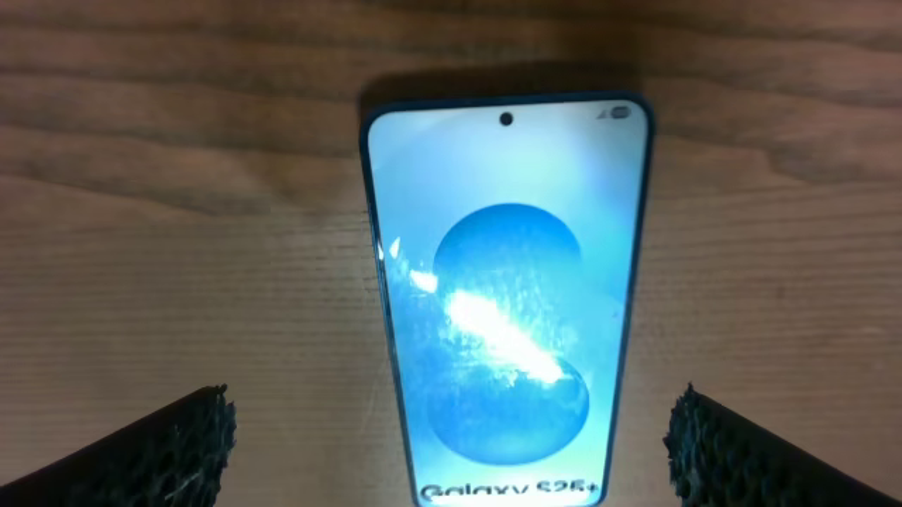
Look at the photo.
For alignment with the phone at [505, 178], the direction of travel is right.
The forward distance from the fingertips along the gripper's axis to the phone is 0.05 m.
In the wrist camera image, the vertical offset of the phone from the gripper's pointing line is 0.04 m up.
